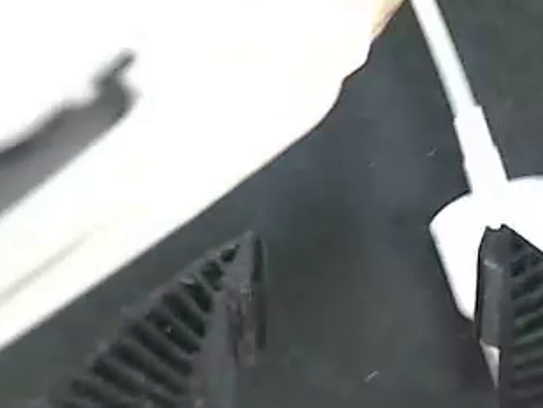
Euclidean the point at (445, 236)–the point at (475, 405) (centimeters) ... 4.0
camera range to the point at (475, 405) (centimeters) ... 17.6
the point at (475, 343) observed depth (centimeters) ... 17.0
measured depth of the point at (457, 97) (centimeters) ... 15.2
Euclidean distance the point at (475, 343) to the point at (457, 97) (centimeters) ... 5.4
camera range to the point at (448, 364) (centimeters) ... 17.4
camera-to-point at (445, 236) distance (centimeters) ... 16.2
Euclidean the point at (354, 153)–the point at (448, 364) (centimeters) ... 5.1
